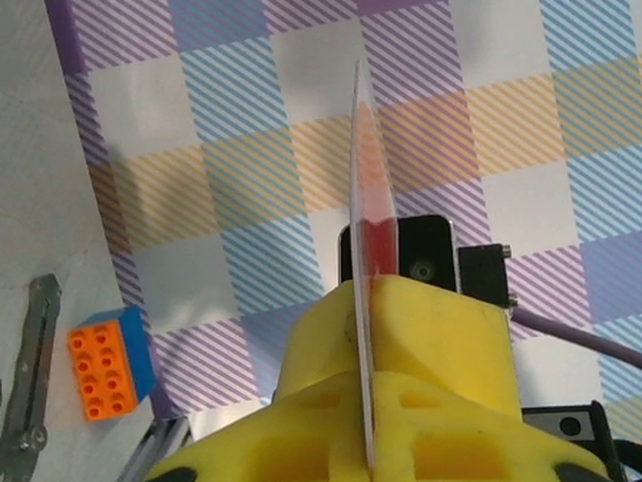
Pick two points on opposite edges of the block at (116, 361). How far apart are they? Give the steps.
Physical span ~ 5.3 cm
Opposite edges: (75, 372), (147, 354)
Span in pixels = sqrt((147 - 75)**2 + (372 - 354)**2) = 74 px
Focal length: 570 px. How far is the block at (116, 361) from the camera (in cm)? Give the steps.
Depth = focal length * physical span / span in pixels = 570 * 5.3 / 74 = 40.8 cm
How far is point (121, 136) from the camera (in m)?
0.543
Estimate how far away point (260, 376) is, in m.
0.575
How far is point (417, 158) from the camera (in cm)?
56.0
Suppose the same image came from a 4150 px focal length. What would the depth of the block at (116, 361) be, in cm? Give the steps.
Depth = focal length * physical span / span in pixels = 4150 * 5.3 / 74 = 297.2 cm
